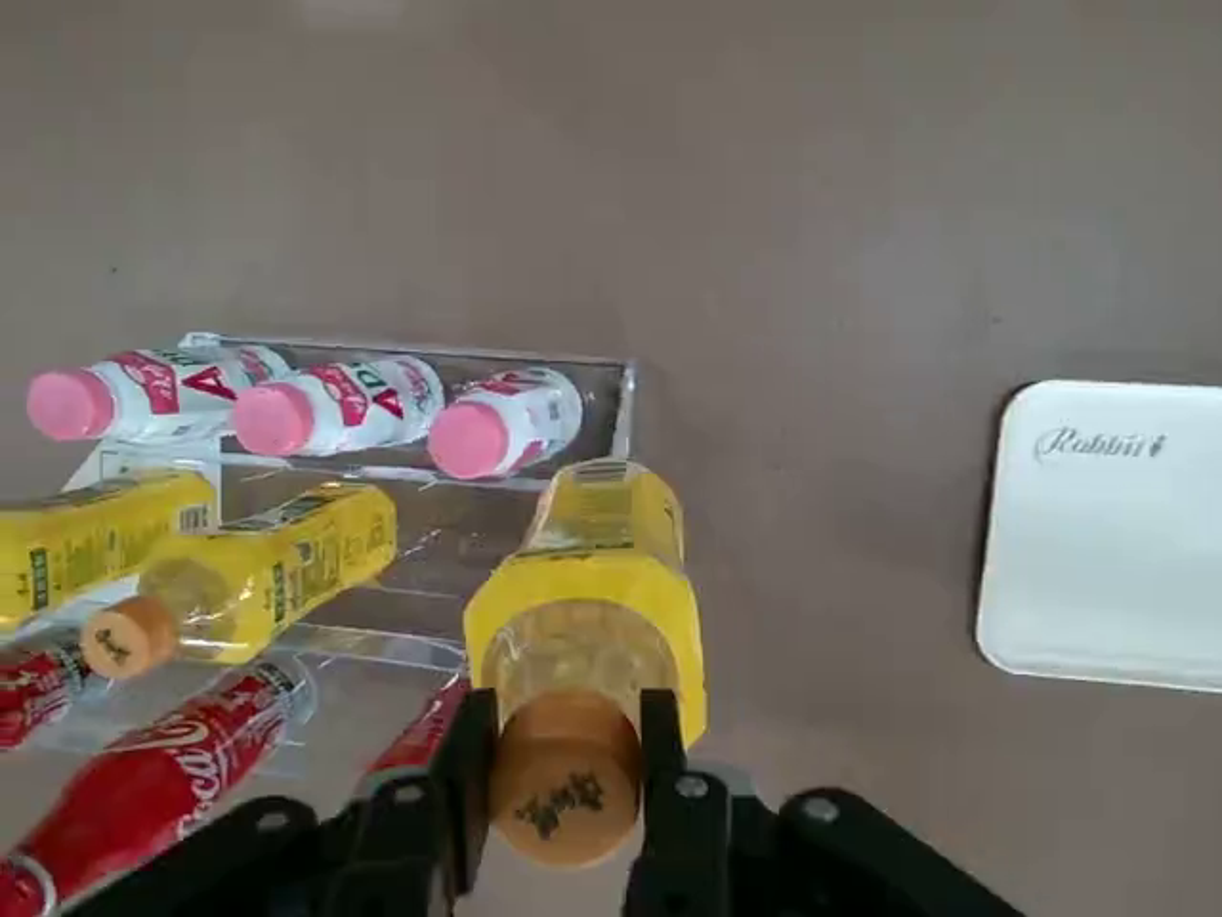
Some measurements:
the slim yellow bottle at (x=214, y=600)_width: 0.06 m.
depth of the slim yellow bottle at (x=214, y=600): 0.33 m.
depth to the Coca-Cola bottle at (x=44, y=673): 0.40 m.
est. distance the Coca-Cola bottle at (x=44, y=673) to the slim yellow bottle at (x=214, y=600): 0.16 m.
